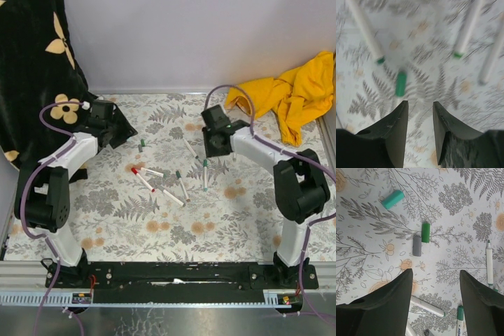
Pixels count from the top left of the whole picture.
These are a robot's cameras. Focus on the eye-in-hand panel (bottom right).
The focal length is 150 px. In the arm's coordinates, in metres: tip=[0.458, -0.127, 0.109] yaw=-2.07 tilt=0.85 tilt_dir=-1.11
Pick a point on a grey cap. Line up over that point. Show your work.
Grey cap: at (417, 245)
Where the gripper would land: (401, 254)
Offset right in the picture ≈ 0.021 m
Offset up in the picture ≈ 0.013 m
Picture right, in the arm's axes = (cos(yaw), sin(yaw)) = (cos(-2.07), sin(-2.07)) = (-0.479, -0.878)
Picture up, in the arm's axes = (-sin(yaw), cos(yaw)) = (0.878, -0.479)
Move = offset right * picture right + offset up * picture up = 0.021 * (-0.479, -0.878) + 0.013 * (0.878, -0.479) = (0.001, -0.025) m
Goal = tip + move = (0.458, -0.127) + (0.001, -0.025) = (0.459, -0.152) m
Length of the move = sqrt(0.001^2 + (-0.025)^2) = 0.025 m
Lined up before the move (within 0.02 m)? 0.025 >= 0.02, so no
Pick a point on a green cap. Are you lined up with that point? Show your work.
Green cap: at (425, 232)
Where the gripper would land: (401, 254)
Offset right in the picture ≈ 0.036 m
Offset up in the picture ≈ 0.034 m
Picture right, in the arm's axes = (cos(yaw), sin(yaw)) = (cos(-2.07), sin(-2.07)) = (-0.479, -0.878)
Picture up, in the arm's axes = (-sin(yaw), cos(yaw)) = (0.878, -0.479)
Move = offset right * picture right + offset up * picture up = 0.036 * (-0.479, -0.878) + 0.034 * (0.878, -0.479) = (0.013, -0.048) m
Goal = tip + move = (0.458, -0.127) + (0.013, -0.048) = (0.471, -0.175) m
Length of the move = sqrt(0.013^2 + (-0.048)^2) = 0.050 m
Lined up (within 0.02 m)? 0.050 >= 0.02, so no
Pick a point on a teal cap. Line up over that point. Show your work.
Teal cap: at (393, 199)
Where the gripper would land: (401, 254)
Offset right in the picture ≈ -0.013 m
Offset up in the picture ≈ 0.078 m
Picture right, in the arm's axes = (cos(yaw), sin(yaw)) = (cos(-2.07), sin(-2.07)) = (-0.479, -0.878)
Picture up, in the arm's axes = (-sin(yaw), cos(yaw)) = (0.878, -0.479)
Move = offset right * picture right + offset up * picture up = -0.013 * (-0.479, -0.878) + 0.078 * (0.878, -0.479) = (0.075, -0.026) m
Goal = tip + move = (0.458, -0.127) + (0.075, -0.026) = (0.533, -0.153) m
Length of the move = sqrt(0.075^2 + (-0.026)^2) = 0.079 m
Lined up before the move (within 0.02 m)? 0.079 >= 0.02, so no
